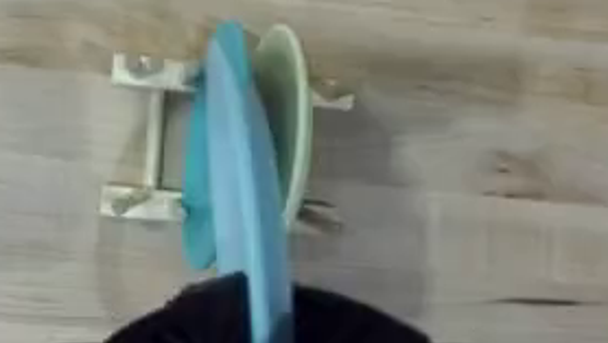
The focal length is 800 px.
Need depth of the spot at (x=510, y=195) from the camera. (in centimetres) Leave out the unit.
=> 45.9
Give the depth of the spot at (x=342, y=289) relative to the camera. (in centimetres) Leave out the unit.
=> 44.5
Between the spot at (x=152, y=3) and the spot at (x=510, y=195), what's the distance in centimetres? Leave out the unit.
=> 22.4
How far does the camera sit from the spot at (x=84, y=171) in centimetres? Leave out the unit.
=> 42.1
What depth would a depth sensor at the camera report for the spot at (x=92, y=57) in centimetres? Leave out the unit.
=> 42.1
Along the viewing direction, how far away is the spot at (x=558, y=298) in centimetres? Leave out the unit.
=> 46.6
